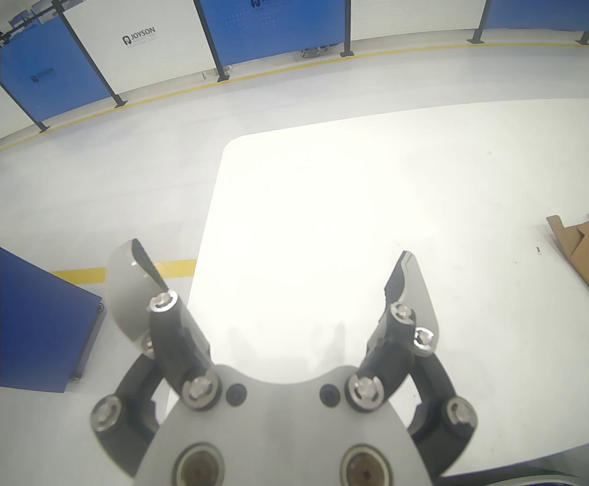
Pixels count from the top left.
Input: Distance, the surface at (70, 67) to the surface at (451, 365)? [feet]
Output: 14.7 ft
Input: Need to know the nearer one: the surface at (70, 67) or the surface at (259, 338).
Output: the surface at (259, 338)
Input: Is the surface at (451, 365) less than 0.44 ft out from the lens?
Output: no
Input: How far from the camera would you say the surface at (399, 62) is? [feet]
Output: 7.1 ft
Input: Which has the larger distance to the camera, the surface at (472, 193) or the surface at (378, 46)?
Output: the surface at (378, 46)
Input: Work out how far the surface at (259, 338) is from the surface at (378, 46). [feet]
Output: 11.1 ft
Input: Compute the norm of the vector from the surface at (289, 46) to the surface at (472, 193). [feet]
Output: 9.9 ft
